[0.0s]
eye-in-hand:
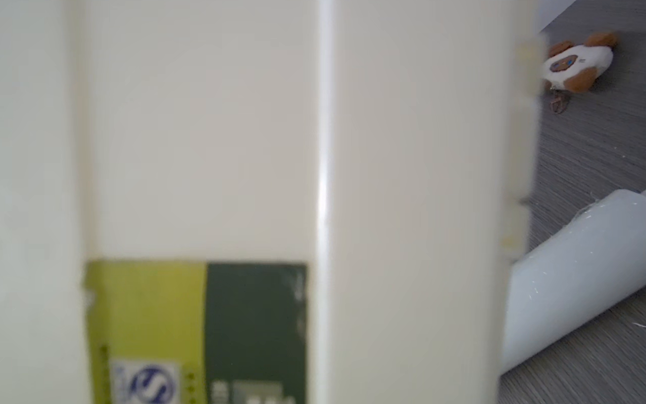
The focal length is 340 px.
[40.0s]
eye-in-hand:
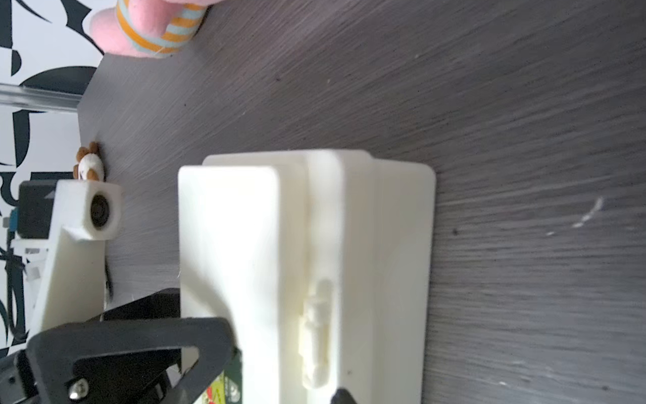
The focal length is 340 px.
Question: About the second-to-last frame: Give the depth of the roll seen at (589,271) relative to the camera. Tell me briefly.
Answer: Roughly 30.4 cm from the viewpoint.

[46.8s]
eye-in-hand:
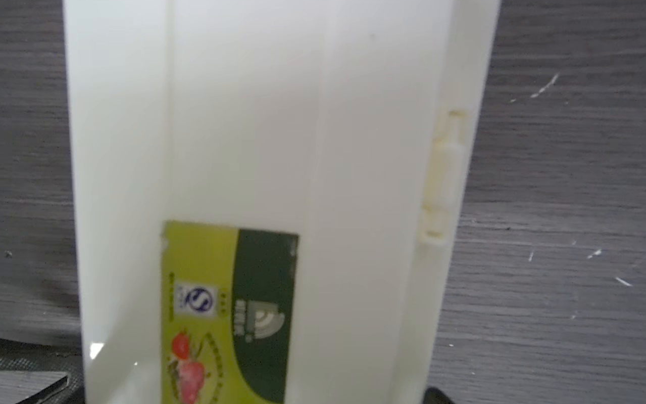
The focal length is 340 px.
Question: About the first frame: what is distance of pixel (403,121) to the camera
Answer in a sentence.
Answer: It's 5.3 cm away.

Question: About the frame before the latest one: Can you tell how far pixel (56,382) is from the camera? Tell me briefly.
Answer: Depth: 11.5 cm.

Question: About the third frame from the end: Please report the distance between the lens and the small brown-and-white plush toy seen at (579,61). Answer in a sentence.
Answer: Its depth is about 49.1 cm.

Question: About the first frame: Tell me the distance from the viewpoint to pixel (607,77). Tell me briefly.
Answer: About 49.2 cm from the camera.

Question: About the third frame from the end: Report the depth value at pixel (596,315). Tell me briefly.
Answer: Looks like 33.0 cm.

